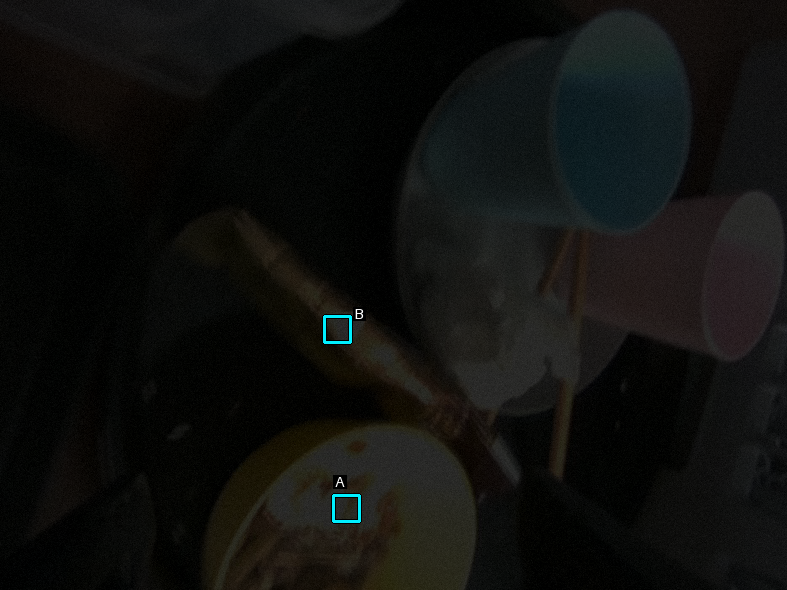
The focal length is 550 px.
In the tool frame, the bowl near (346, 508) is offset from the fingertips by 4mm to the right, 116mm down and 108mm forward.
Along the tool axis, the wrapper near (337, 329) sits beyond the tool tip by 105mm.
